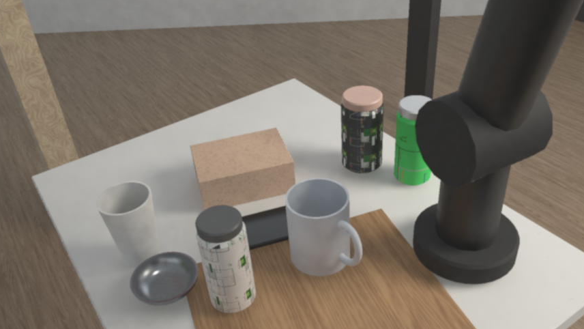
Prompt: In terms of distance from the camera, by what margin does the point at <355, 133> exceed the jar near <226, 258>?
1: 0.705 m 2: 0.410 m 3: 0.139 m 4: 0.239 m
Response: 4

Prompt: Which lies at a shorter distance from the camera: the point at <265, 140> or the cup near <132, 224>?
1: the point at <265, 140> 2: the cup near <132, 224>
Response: 2

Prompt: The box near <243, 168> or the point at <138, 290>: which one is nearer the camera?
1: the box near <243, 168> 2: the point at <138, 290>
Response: 2

